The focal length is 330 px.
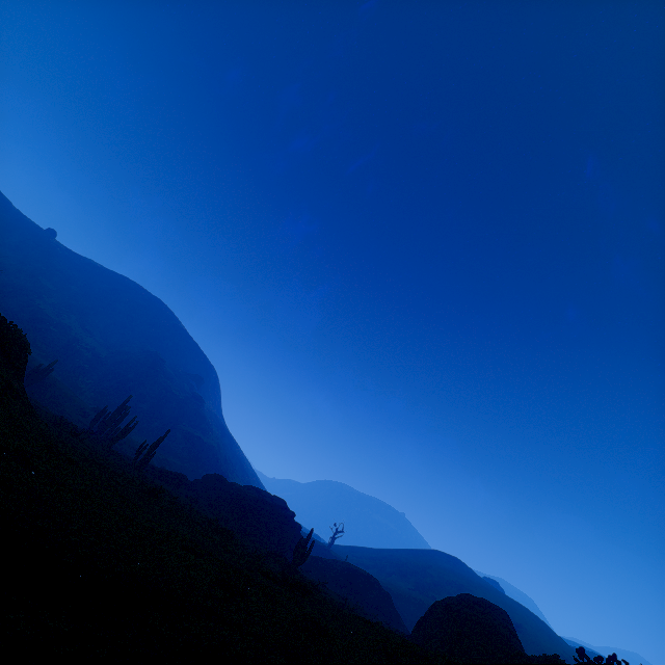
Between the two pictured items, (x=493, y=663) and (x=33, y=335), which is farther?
(x=33, y=335)

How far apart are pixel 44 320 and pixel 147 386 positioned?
76.2 feet

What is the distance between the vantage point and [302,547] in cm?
2389

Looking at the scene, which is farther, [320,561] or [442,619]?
[320,561]

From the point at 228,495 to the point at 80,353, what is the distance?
5385cm

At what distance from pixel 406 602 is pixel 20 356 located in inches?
2779

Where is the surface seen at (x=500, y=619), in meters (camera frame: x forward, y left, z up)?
(20.59, -10.39, -17.79)

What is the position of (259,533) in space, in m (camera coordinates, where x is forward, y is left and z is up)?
(34.22, 7.54, -20.69)

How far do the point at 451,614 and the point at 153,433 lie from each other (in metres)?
62.7

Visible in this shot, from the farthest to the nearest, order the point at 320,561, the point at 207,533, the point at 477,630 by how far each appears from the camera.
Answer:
the point at 320,561 > the point at 477,630 > the point at 207,533

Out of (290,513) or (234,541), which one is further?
(290,513)

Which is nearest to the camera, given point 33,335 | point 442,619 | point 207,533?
point 207,533

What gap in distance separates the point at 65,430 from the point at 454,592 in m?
77.4

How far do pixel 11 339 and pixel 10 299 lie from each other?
246 feet

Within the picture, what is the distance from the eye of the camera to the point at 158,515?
36.0 ft

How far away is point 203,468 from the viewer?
6712 centimetres

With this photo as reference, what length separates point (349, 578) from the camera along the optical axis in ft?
132

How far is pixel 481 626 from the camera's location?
17.6 metres

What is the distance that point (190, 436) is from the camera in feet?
231

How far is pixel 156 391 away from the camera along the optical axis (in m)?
75.6

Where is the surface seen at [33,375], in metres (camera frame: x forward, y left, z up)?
(37.22, 33.44, -4.83)

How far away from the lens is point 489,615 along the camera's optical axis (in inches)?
819

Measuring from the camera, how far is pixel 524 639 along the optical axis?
195 ft
